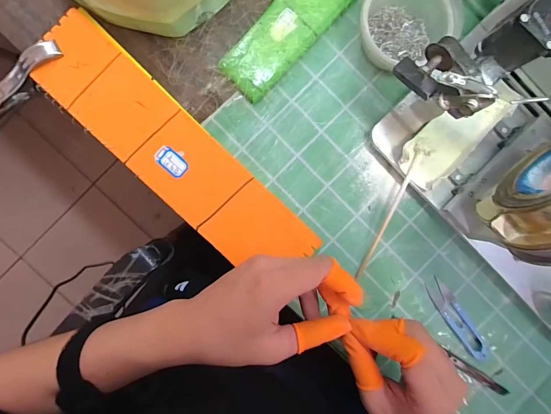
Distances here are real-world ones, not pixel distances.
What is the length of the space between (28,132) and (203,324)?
1.01 meters

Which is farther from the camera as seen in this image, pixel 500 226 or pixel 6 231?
pixel 6 231

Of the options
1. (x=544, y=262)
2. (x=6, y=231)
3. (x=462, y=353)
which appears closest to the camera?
(x=544, y=262)

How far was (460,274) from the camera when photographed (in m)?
0.39

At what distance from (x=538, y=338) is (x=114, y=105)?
1.754ft

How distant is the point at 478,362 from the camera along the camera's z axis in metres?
0.39

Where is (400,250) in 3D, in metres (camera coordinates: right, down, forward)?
(0.143, 0.049, 0.390)

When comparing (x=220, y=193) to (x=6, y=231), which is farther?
(x=6, y=231)

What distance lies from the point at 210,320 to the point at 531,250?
0.24m

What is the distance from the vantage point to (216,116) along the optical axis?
377mm

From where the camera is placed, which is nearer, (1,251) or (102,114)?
(102,114)

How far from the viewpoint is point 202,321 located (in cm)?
25.9

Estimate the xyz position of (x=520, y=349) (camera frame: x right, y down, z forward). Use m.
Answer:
(0.286, 0.166, 0.398)

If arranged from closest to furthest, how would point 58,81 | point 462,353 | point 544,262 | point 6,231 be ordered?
point 544,262 < point 58,81 < point 462,353 < point 6,231

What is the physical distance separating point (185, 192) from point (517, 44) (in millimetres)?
332

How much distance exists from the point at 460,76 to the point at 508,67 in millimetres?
106

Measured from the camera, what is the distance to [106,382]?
27.9cm

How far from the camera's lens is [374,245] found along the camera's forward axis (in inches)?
15.00

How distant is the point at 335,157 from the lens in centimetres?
38.6

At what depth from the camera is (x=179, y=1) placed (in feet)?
1.07

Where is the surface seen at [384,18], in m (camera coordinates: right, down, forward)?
(0.117, -0.201, 0.365)

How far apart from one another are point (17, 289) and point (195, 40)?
39.96 inches

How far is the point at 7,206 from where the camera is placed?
100.3 cm
